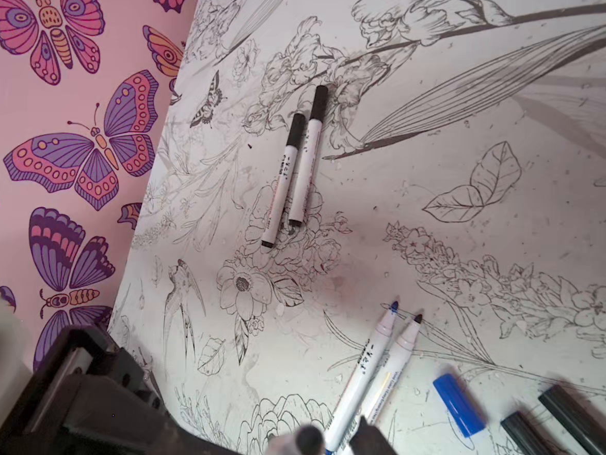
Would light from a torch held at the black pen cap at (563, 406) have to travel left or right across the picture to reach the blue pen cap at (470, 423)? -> Left.
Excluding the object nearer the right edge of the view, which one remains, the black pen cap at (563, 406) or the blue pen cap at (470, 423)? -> The blue pen cap.
